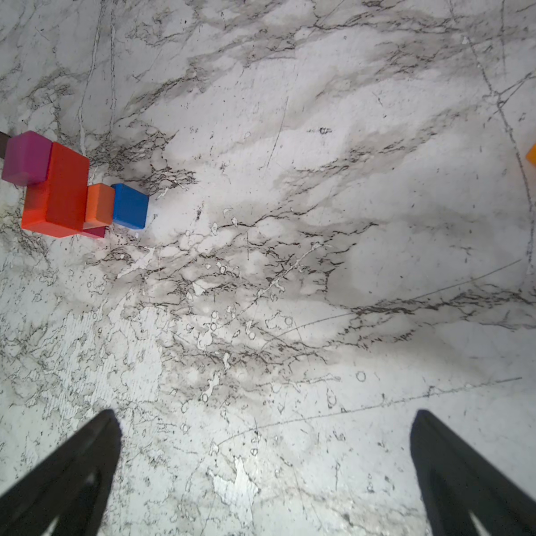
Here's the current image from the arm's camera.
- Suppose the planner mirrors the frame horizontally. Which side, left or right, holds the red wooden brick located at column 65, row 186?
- right
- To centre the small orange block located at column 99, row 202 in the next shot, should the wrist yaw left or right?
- left
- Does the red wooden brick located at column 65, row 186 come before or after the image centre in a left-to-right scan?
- before
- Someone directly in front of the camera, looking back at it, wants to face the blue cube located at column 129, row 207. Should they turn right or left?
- right
